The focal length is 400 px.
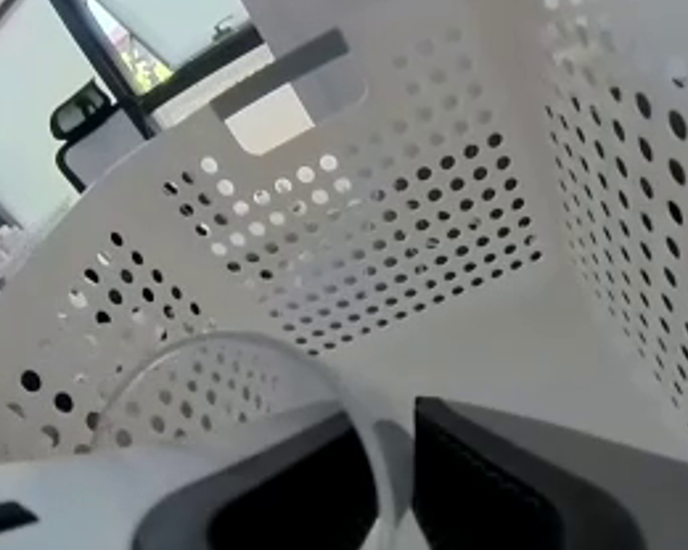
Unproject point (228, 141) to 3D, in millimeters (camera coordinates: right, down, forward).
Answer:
(-67, -74, 218)

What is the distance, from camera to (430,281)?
0.906 feet

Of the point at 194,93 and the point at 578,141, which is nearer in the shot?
the point at 578,141

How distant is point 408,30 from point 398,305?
18.3 cm

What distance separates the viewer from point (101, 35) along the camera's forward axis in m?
1.615

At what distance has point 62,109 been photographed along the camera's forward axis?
158.1 cm

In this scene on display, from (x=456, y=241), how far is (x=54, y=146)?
2.735 m

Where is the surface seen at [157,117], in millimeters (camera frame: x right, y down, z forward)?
(-967, -763, 1873)

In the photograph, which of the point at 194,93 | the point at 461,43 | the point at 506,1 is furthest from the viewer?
the point at 194,93

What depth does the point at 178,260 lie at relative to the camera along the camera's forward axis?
10.25 inches

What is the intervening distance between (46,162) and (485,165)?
9.472ft

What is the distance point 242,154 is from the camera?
0.222 meters

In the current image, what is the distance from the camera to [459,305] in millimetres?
284

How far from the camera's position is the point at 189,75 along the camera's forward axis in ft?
5.535

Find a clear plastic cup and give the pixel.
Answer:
(239,397)

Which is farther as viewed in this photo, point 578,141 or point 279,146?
point 279,146

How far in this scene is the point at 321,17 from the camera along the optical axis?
1.233 metres

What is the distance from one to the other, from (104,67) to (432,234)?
209.1 centimetres
